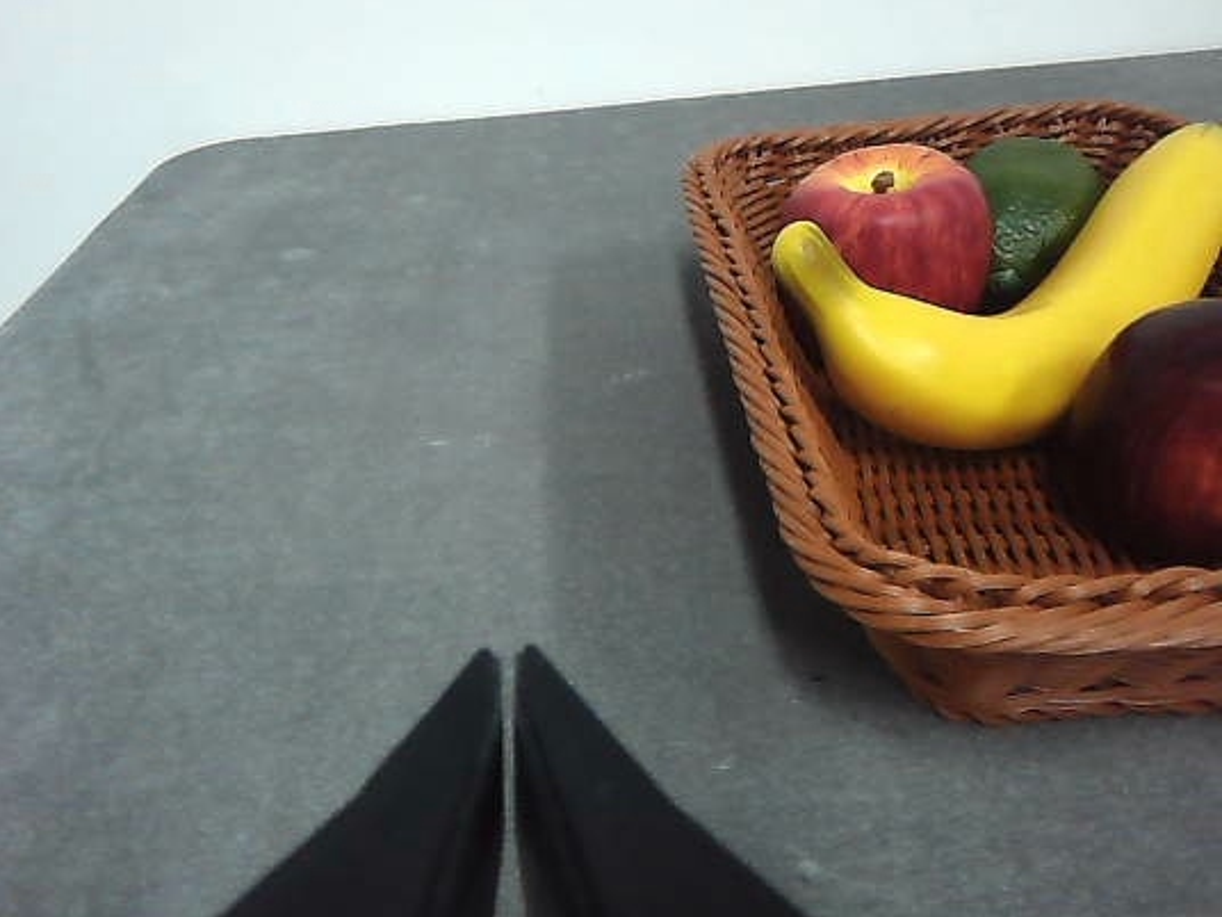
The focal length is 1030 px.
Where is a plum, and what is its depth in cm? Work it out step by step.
Pixel: (1159, 432)
Edge pixels: (1145, 318), (1145, 560)
Apparent span = 560 − 318 = 242 px
Physical span ≈ 6.3 cm
Depth = focal length × physical span / apparent span = 1030 × 6.3 / 242 = 26.8 cm
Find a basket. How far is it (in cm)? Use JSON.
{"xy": [858, 544], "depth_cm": 21.5}
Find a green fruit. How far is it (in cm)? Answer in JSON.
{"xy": [1038, 201], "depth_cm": 36.1}
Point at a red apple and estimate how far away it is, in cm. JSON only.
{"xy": [897, 222], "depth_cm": 32.4}
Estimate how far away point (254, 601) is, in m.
0.315
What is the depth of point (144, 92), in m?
0.701
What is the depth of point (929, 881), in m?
0.219
